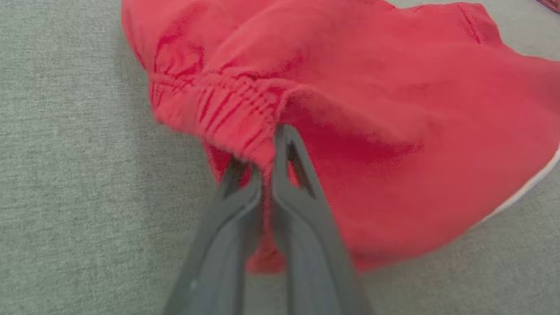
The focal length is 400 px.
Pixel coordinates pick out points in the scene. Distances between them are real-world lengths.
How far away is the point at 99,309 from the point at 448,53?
284mm

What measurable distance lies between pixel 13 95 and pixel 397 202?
0.630 ft

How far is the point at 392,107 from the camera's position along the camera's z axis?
226 millimetres

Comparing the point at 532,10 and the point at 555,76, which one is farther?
the point at 532,10

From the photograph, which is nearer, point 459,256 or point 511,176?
point 459,256

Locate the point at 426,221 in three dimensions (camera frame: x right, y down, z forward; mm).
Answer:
(70, 30, 193)

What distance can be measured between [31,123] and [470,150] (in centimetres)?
23.5

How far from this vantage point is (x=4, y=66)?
184 mm

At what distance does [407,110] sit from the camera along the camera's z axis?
0.23m

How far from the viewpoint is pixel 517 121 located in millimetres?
267

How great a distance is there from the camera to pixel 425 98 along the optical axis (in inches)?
9.84

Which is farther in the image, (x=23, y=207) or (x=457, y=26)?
(x=457, y=26)

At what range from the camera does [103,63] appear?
0.20 meters

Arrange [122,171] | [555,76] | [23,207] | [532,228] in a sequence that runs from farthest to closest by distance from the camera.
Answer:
[555,76] > [532,228] > [122,171] > [23,207]

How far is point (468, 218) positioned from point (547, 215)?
63 millimetres

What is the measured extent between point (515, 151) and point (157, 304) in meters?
0.22

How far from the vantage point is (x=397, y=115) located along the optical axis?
0.727 ft

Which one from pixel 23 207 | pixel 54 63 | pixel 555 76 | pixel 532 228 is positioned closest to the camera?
pixel 23 207

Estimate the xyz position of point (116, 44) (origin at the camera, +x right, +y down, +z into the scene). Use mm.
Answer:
(-93, -65, 214)

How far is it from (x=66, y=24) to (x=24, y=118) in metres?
0.07

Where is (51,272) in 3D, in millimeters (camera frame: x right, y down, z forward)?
(-82, 41, 138)

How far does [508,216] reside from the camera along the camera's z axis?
216 millimetres

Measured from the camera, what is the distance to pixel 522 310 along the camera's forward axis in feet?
0.62
